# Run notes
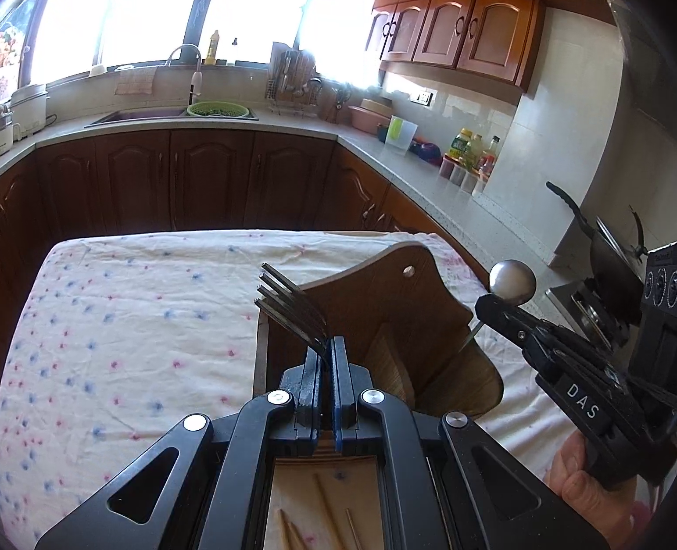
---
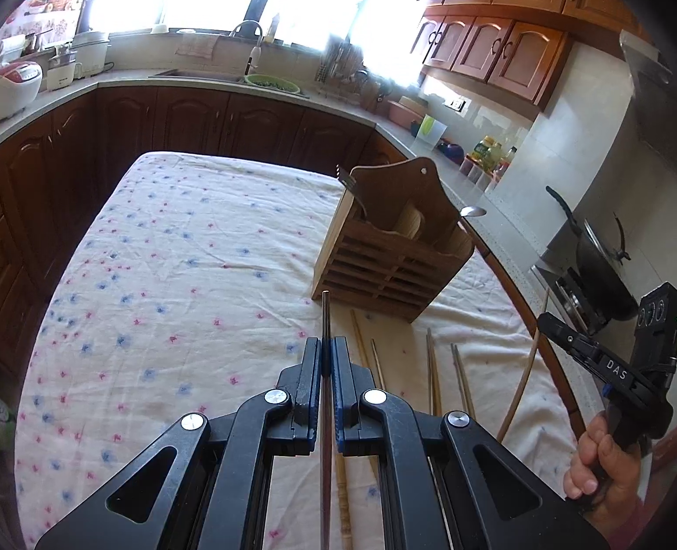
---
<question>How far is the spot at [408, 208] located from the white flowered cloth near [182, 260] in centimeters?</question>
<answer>26.2cm</answer>
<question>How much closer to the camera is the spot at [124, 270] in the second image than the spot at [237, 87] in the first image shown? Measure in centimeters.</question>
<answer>93.7cm</answer>
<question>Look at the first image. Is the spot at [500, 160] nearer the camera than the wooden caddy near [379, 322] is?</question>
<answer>Nope</answer>
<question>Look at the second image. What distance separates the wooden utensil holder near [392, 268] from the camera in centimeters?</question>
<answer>28.4cm</answer>
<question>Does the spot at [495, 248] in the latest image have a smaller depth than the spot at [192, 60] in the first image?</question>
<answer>Yep</answer>
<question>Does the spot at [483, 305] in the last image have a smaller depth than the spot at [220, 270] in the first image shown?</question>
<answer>Nope</answer>
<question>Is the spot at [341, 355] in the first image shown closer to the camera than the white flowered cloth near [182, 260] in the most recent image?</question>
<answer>Yep</answer>
